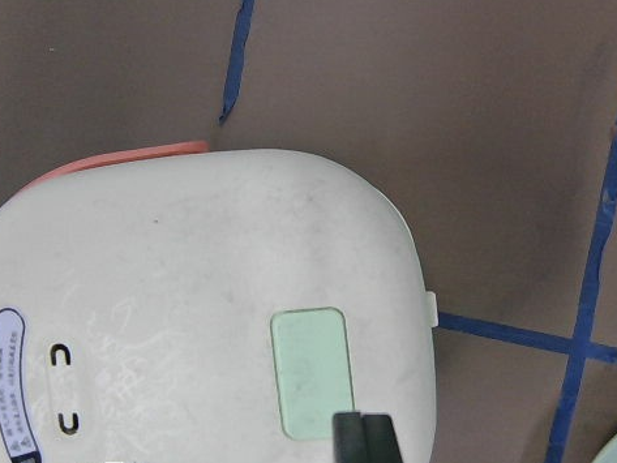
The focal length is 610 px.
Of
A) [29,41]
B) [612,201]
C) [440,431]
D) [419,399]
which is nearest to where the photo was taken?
[419,399]

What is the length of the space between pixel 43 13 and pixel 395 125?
25.9cm

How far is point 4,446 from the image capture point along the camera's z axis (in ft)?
0.761

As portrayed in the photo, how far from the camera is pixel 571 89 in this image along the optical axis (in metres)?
0.363

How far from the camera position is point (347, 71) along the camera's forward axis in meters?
0.389

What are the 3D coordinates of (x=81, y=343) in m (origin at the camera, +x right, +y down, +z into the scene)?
(-0.083, 0.041, 0.223)

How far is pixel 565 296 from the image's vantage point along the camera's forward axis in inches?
14.55

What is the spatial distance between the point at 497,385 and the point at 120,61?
32.9 centimetres

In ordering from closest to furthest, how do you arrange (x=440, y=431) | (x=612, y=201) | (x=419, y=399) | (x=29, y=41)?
(x=419, y=399) → (x=612, y=201) → (x=440, y=431) → (x=29, y=41)

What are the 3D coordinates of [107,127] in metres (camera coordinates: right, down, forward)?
(-0.139, -0.072, 0.422)

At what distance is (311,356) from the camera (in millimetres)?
209

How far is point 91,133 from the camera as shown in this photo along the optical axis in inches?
16.70

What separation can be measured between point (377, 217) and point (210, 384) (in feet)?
0.275

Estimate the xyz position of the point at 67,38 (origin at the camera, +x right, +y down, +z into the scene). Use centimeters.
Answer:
(-16.8, -13.4, 42.5)

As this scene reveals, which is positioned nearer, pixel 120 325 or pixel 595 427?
pixel 120 325

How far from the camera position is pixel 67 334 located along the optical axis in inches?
8.82

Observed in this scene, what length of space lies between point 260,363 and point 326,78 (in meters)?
0.232

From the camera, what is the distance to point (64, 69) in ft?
1.397

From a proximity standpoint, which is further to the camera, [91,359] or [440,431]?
[440,431]

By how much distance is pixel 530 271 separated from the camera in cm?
37.3

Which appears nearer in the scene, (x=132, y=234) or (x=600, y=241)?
(x=132, y=234)

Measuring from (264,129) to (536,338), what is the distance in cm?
21.8

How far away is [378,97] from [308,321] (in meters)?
0.216
